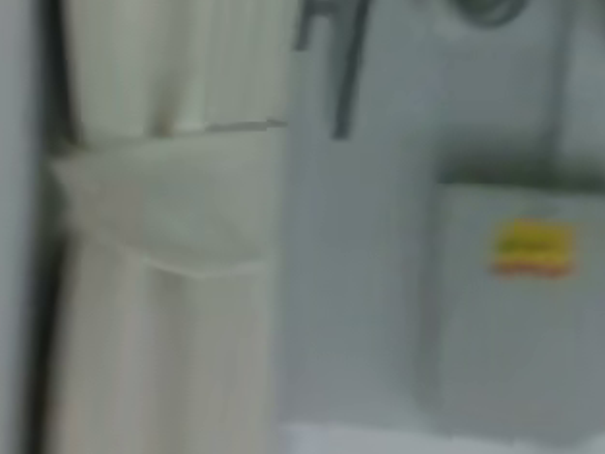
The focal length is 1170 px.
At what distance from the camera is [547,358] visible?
3286mm

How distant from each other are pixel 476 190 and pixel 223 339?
2430 millimetres

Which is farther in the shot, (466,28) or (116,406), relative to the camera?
(466,28)

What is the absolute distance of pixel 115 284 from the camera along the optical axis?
2.821 feet

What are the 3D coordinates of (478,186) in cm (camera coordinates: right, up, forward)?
(48.8, 11.3, 325.2)

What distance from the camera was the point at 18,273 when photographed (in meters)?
0.828

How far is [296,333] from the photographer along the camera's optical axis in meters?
3.410

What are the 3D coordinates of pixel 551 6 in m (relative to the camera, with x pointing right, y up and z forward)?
(0.673, 0.596, 3.145)

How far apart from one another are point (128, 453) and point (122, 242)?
0.155 m

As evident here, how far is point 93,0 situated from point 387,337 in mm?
2632

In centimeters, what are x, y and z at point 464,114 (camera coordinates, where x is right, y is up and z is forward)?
(44.9, 31.0, 322.8)

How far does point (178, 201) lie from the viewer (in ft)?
2.832

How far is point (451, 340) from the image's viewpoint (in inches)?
131.00

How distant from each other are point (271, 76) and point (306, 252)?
249.9cm

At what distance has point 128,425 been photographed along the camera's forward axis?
87.1 centimetres

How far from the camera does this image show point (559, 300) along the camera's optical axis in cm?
325.5

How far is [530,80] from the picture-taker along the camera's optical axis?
3.186 meters

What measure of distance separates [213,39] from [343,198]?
250.9 centimetres

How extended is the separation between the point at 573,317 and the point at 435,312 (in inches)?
14.82

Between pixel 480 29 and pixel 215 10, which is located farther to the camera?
pixel 480 29
